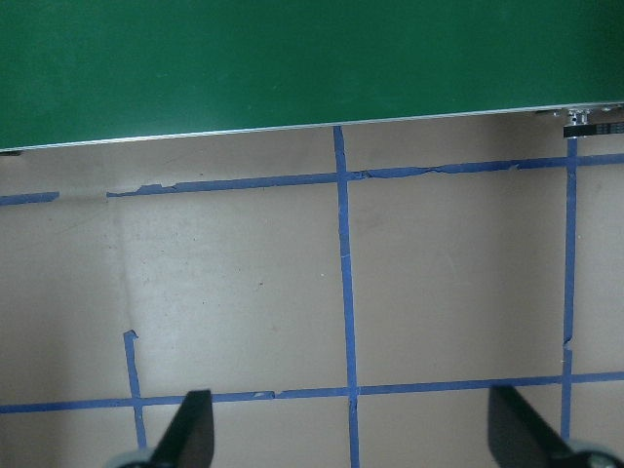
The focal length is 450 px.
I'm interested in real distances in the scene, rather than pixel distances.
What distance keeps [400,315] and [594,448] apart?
279mm

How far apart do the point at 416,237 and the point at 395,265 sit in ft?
0.125

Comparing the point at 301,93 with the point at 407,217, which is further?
the point at 407,217

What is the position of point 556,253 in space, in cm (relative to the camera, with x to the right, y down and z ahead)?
(25.8, 2.2, 48.4)

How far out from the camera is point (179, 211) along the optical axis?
485 millimetres

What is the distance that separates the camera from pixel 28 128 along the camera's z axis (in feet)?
1.315

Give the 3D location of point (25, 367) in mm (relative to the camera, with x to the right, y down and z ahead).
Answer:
(-333, 154, 515)

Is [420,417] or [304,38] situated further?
[420,417]

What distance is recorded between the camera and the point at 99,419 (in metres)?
0.524

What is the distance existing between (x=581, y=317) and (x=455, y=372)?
0.492 ft

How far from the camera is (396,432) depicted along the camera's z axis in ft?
1.704

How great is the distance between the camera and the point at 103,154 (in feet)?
1.565

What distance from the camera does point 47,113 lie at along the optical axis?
0.399m

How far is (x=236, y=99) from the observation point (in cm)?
39.4

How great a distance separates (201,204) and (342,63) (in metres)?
0.208

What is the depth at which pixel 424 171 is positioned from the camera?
1.553 ft

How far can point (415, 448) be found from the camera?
522 millimetres

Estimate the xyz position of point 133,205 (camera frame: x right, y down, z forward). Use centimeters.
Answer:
(-19.7, -3.0, 48.5)

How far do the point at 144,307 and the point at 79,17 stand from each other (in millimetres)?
293

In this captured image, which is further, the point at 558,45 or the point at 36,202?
the point at 36,202

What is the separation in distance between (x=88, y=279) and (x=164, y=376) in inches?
5.45
